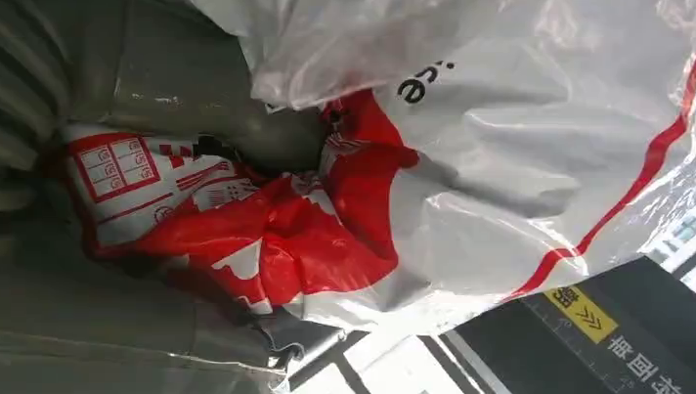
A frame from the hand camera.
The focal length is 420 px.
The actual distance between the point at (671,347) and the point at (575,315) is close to 5.7 cm.
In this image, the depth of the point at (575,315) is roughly 29.6 cm.
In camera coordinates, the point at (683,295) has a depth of 29.2 cm.
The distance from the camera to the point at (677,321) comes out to 28.4 cm.
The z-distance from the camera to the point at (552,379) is 27.7 cm.
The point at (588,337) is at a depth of 28.7 cm.
